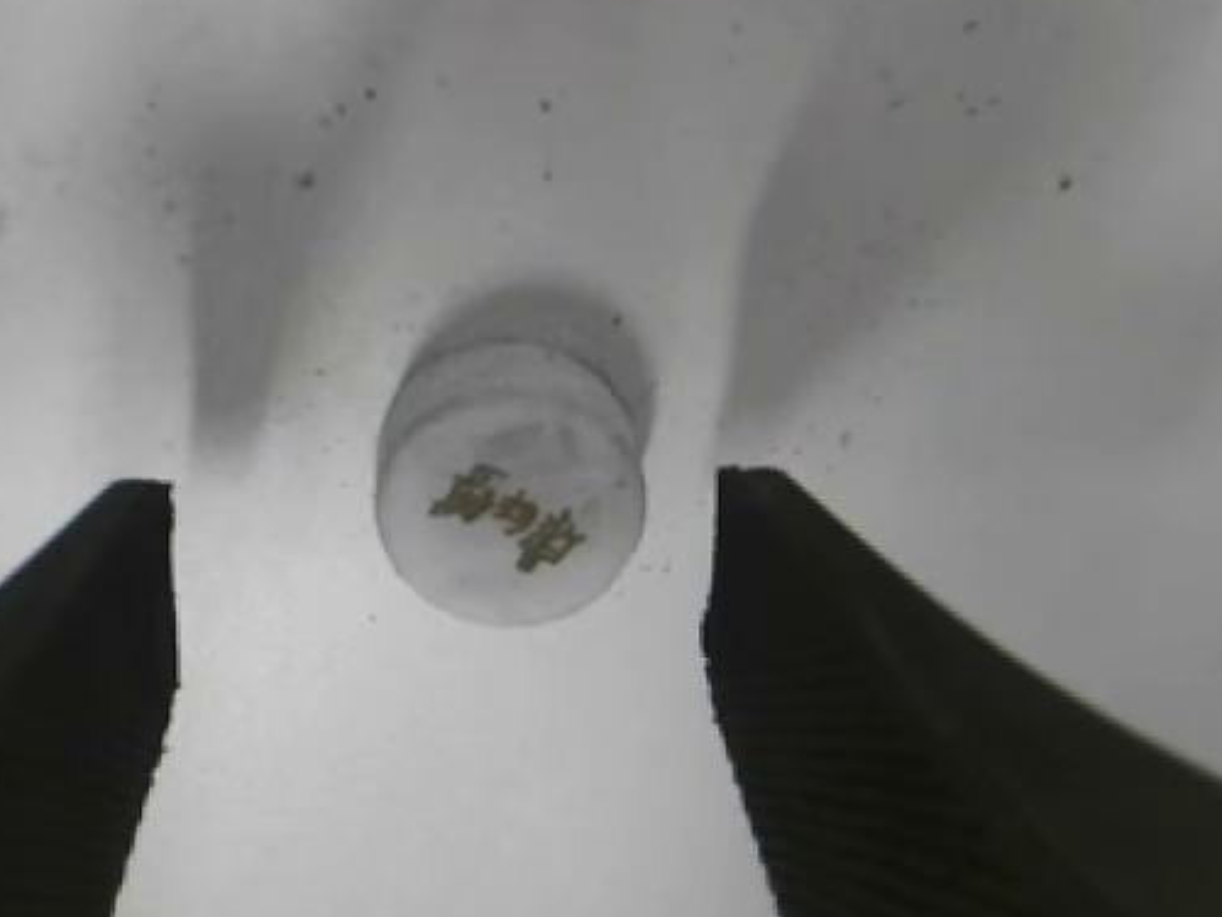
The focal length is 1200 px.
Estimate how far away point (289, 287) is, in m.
0.13
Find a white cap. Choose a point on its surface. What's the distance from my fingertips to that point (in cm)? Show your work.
Where the fingertips would meet: pixel (449, 562), depth ≈ 12.1 cm
White cap: pixel (512, 480), depth ≈ 12.6 cm
Forward = object depth - fingertip depth = 12.6 - 12.1 = 0.5 cm
Right of the fingertips ≈ 0.7 cm
Down from the fingertips ≈ -0.8 cm
Distance = √(forward² + right² + down²) = √(0.5² + 0.7² + (-0.8)²) = 1.2 cm
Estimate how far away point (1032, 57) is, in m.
0.12
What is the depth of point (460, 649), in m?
0.15
